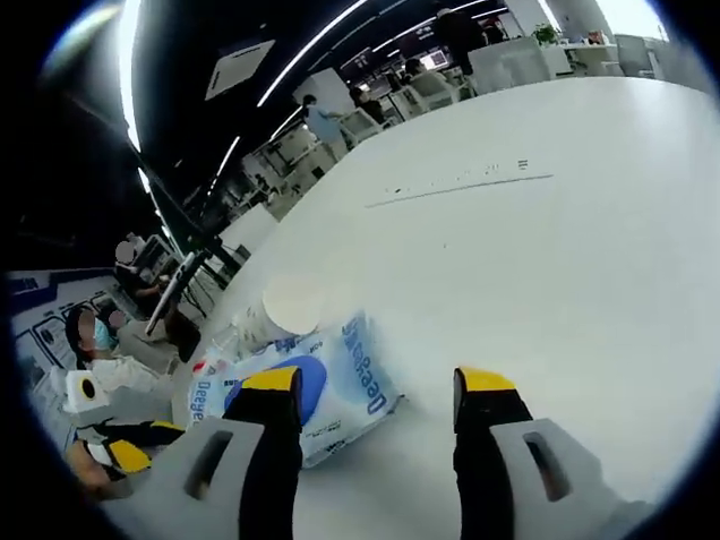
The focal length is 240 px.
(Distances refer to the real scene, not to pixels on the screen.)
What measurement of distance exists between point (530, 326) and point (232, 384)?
0.259 metres

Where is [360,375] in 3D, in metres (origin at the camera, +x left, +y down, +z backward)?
(0.000, 0.071, -0.149)

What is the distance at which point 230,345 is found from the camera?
283 millimetres

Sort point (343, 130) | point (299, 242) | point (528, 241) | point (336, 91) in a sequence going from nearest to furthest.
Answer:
point (528, 241)
point (299, 242)
point (343, 130)
point (336, 91)

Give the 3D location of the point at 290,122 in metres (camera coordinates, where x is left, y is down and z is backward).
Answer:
(1.580, -3.215, -4.388)

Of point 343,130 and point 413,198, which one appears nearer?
point 413,198

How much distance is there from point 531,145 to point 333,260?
330 millimetres

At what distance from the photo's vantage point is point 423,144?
0.467 meters

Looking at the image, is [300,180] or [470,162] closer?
[470,162]

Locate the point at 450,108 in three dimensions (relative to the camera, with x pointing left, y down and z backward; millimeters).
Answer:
(-291, -536, -617)

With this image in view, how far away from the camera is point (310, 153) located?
429.5cm

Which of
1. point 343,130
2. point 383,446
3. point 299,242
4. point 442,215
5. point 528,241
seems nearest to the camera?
point 383,446

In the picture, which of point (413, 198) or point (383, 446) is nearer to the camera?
point (383, 446)

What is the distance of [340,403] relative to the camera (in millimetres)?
143

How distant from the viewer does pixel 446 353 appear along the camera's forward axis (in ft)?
0.480

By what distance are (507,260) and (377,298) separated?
0.122 m

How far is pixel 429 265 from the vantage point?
8.41 inches

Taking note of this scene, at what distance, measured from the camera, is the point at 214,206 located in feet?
14.912

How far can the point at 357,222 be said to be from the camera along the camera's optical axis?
1.230ft

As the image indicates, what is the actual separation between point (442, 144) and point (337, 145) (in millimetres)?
3362

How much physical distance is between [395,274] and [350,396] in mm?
128

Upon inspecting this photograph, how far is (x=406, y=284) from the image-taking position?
0.215 metres

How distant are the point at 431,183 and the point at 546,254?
0.697ft
